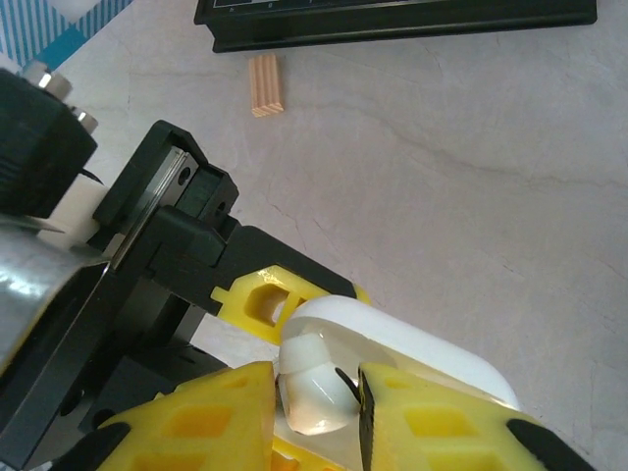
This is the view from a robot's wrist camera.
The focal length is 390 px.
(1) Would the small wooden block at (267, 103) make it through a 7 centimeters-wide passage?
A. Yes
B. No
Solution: A
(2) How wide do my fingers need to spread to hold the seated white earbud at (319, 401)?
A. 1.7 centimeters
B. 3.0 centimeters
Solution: A
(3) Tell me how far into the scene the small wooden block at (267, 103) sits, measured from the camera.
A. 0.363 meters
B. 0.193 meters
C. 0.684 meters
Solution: A
